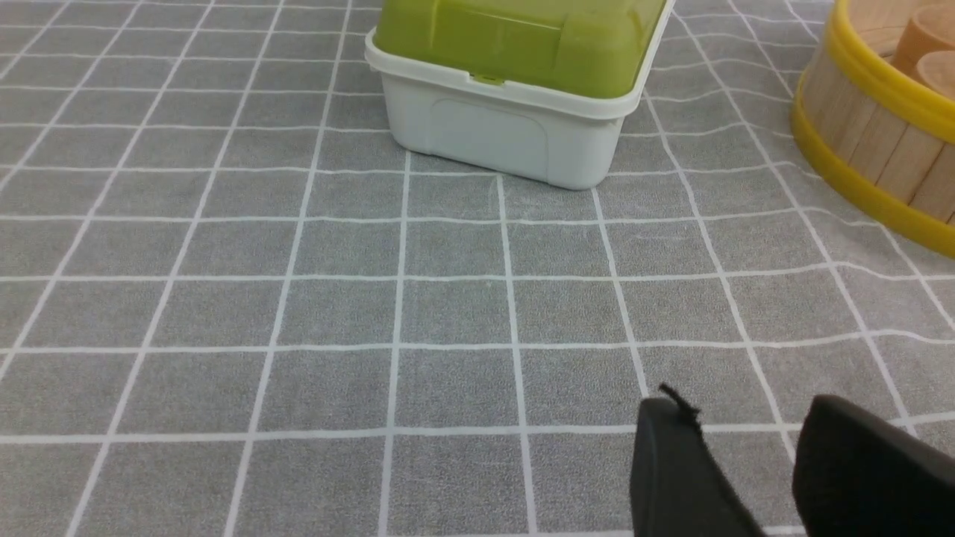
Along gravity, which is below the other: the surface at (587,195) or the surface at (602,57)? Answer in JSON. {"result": "surface at (587,195)"}
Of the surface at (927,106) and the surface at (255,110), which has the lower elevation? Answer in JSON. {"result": "surface at (255,110)"}
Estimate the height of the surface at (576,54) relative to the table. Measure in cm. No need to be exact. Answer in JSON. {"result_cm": 7}
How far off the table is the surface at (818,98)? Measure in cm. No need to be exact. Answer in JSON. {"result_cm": 3}
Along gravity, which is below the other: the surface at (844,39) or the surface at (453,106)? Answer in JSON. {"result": "surface at (453,106)"}
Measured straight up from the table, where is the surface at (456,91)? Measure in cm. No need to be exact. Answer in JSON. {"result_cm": 5}
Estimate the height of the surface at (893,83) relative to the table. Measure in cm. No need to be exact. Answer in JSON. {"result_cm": 6}
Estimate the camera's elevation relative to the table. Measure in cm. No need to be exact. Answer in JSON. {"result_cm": 20}
